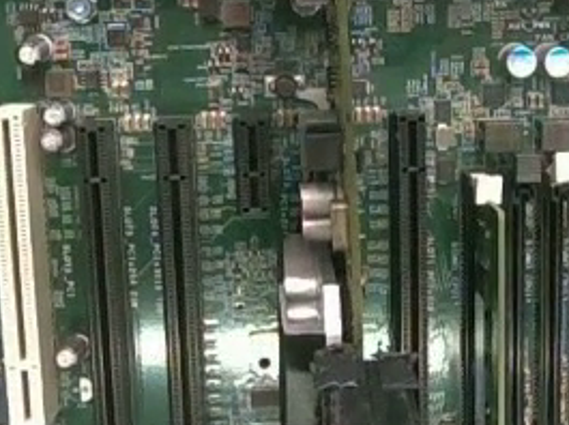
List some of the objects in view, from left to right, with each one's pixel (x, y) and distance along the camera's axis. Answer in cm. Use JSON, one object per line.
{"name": "black PCIe slot", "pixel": [252, 134], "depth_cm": 22.3}
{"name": "black PCIe slot", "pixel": [406, 132], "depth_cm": 22.0}

